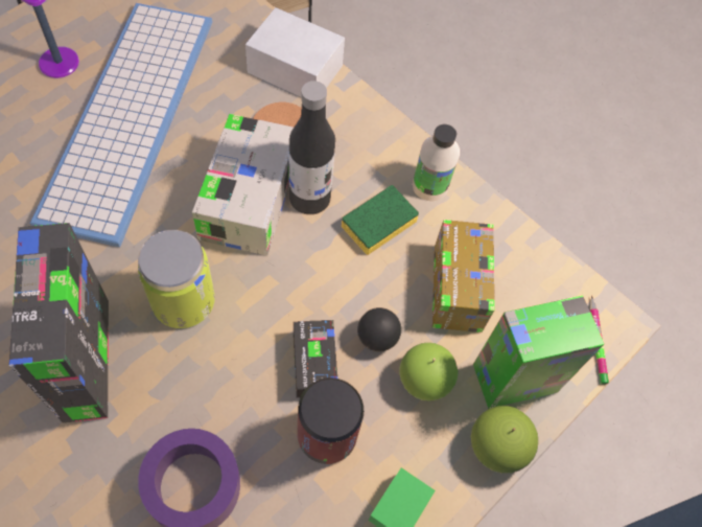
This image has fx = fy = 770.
### Estimate the distance from the camera to the can at pixel (329,419).
Approximately 84.2 centimeters

### Where along the depth axis is the box at pixel (60,324), counting from the camera?
Approximately 77.1 centimeters

### Does the spot at (170,89) lie farther from the camera than the spot at (316,356)?
Yes

### what depth is the spot at (156,406) at
Approximately 94.6 centimeters

